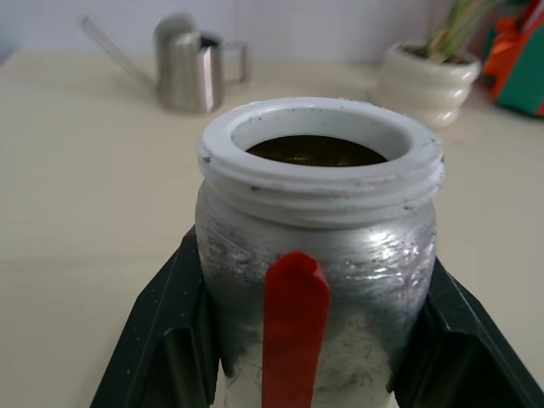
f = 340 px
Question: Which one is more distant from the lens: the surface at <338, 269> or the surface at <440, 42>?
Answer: surface at <440, 42>

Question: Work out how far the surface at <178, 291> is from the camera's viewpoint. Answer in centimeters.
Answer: 6.3

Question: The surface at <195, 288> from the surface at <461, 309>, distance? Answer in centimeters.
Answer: 4.9

